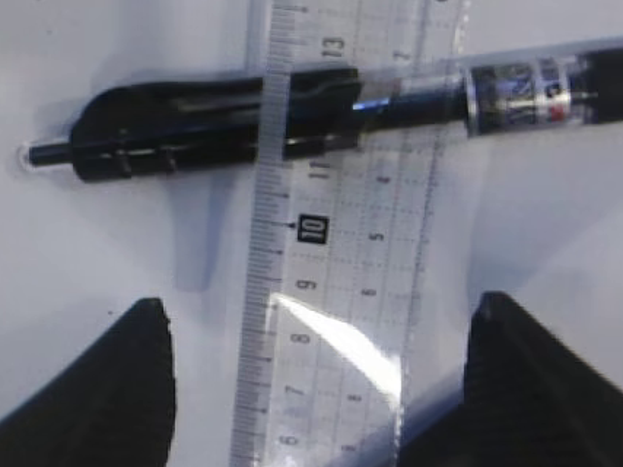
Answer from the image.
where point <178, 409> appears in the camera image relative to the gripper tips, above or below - below
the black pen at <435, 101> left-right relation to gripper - right
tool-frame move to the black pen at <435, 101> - 2.0 cm to the right, 3.5 cm up and 0.9 cm forward
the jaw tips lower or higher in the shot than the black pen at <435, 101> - lower
